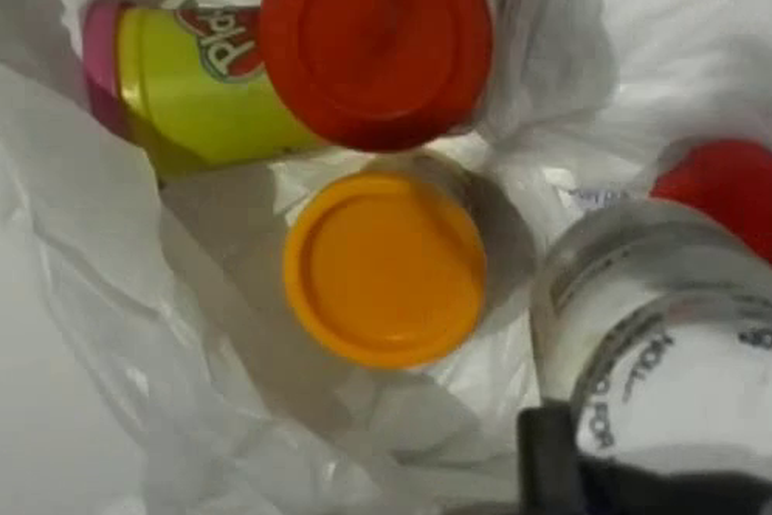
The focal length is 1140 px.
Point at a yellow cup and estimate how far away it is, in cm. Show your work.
Pixel: (182, 96)
Opposite edges: (184, 10), (213, 167)
Size in the image = sqrt((213 - 184)^2 + (167 - 10)^2) = 160 px
True size ≈ 3.9 cm
Distance = focal length * true size / size in the image = 1140 * 3.9 / 160 = 27.8 cm
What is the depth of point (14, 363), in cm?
36.3
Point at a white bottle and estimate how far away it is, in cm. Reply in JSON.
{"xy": [678, 337], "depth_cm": 15.1}
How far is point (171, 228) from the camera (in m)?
0.28
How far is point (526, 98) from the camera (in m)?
0.31
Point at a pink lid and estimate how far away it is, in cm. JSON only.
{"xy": [106, 11], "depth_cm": 28.1}
